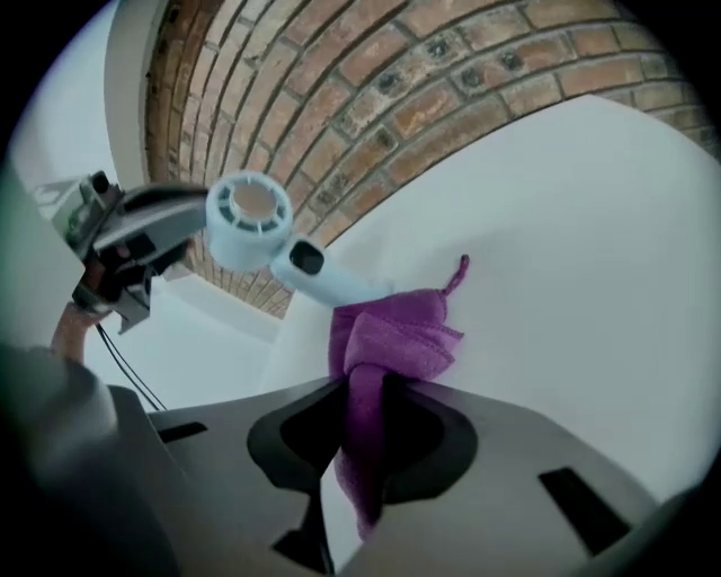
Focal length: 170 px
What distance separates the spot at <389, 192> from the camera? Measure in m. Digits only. 0.320
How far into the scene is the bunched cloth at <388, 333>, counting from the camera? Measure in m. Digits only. 0.105
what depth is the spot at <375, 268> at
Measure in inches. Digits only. 10.7
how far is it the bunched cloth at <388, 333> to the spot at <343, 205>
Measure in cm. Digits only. 35.1
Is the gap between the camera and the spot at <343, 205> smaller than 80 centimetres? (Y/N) Y.
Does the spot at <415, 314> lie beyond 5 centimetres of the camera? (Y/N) Y.
